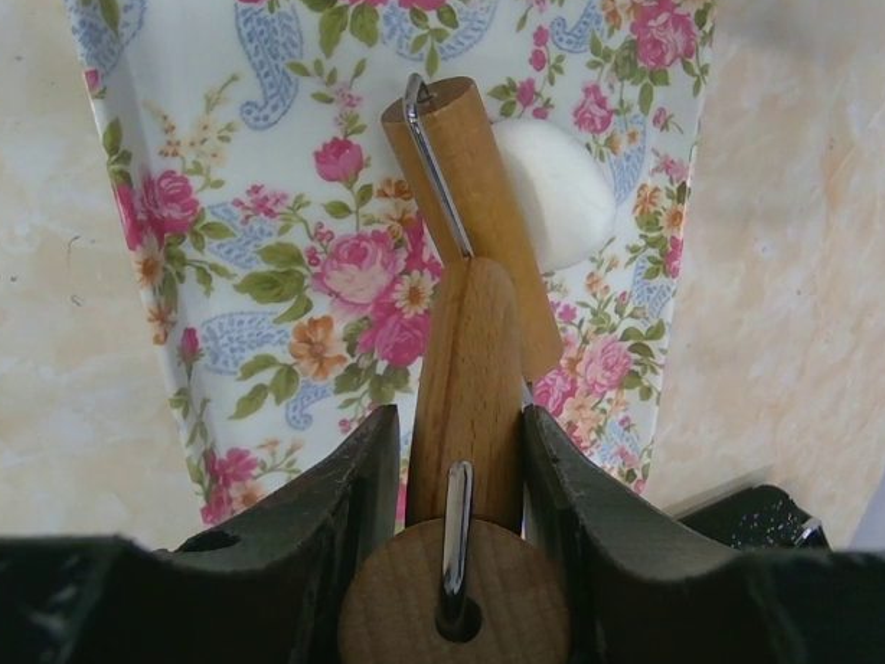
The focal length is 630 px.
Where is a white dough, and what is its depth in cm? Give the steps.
Pixel: (562, 189)
Edges: (539, 120), (586, 258)
Span in the image = sqrt((586 - 539)^2 + (258 - 120)^2) = 146 px
Real span: about 4.9 cm
Depth = focal length * real span / span in the image = 630 * 4.9 / 146 = 21.1 cm
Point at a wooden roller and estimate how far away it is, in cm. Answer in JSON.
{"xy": [451, 113], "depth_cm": 16.8}
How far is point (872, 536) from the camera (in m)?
0.585
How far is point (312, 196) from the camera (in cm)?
20.0
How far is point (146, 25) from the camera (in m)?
0.162
